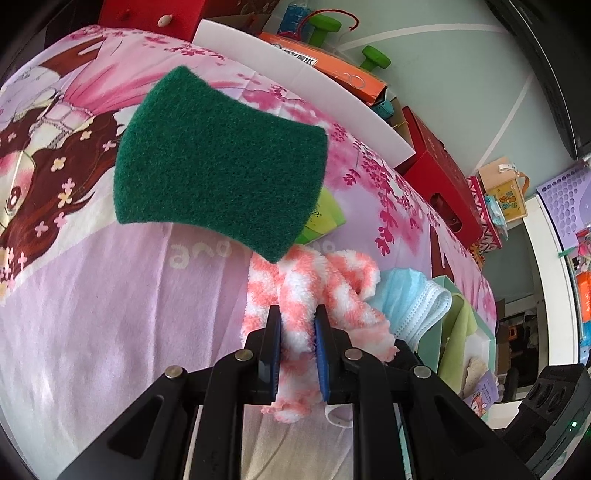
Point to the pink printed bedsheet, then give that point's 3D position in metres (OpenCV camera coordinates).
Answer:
[110,295], at (-0.098, 0.022, 0.090)

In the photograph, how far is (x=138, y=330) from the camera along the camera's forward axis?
94mm

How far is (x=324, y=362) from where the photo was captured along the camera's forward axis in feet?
0.243

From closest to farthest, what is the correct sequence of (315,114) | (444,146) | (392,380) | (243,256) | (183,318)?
(392,380)
(183,318)
(243,256)
(315,114)
(444,146)

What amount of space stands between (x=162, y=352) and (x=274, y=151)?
4.62 inches

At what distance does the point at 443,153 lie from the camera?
455mm

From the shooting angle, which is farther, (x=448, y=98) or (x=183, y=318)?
(x=448, y=98)

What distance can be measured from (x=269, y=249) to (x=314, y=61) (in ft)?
1.097

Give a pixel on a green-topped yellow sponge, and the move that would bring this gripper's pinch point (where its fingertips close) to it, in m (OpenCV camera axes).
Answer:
(221, 166), offset (-0.031, -0.072, -0.042)

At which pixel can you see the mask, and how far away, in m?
(410, 303), 0.144 m

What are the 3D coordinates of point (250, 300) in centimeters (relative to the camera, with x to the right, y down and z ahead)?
(-2.5, 2.6, 12.7)

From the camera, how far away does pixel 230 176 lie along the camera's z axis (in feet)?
0.302

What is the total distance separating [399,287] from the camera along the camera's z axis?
0.152 m

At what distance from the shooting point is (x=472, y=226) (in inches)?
18.08

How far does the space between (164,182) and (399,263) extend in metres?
0.235

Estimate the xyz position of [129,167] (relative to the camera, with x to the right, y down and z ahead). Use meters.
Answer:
(-0.069, -0.036, 0.071)

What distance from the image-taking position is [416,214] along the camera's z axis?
0.992ft

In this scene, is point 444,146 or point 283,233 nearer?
point 283,233

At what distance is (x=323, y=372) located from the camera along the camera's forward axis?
0.071m

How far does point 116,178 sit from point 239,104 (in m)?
0.063

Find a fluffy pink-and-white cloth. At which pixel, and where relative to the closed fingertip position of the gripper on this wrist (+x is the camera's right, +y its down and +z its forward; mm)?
[332,281], offset (21, -20, -10)
